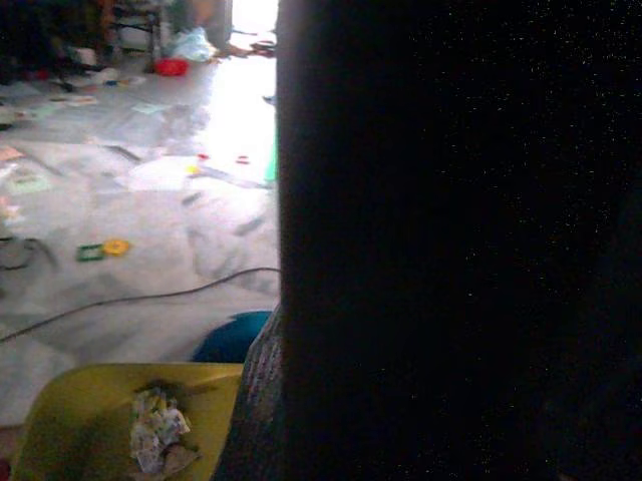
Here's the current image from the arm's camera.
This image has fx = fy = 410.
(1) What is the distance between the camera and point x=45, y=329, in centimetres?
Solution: roughly 94.2 cm
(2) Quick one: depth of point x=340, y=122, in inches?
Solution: roughly 2.5 in
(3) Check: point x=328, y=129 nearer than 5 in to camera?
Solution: yes
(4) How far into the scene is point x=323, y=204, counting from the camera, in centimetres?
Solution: roughly 6.4 cm
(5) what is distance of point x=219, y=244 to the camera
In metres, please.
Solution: roughly 1.276 m
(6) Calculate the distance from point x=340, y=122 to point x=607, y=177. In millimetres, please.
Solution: roughly 43 mm
